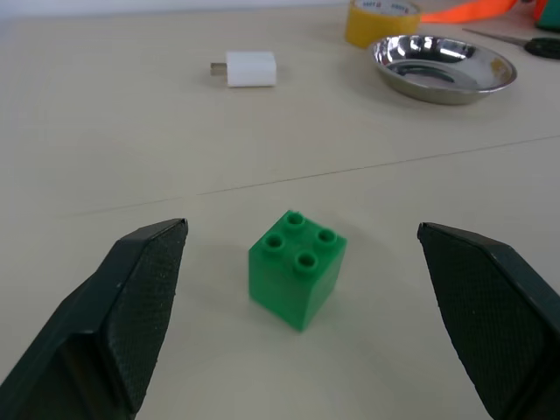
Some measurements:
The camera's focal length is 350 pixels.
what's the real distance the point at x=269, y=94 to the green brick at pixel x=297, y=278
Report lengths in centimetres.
Just about 24.4cm.
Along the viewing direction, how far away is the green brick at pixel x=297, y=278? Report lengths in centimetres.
Its depth is about 14.5cm.
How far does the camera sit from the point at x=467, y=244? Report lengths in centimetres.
About 7.9cm from the camera.
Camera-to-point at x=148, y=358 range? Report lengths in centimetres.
6.9cm or so.
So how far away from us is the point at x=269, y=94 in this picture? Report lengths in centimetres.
I'd say 34.1cm.
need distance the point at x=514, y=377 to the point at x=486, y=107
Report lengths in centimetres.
Roughly 34.2cm in a straight line.
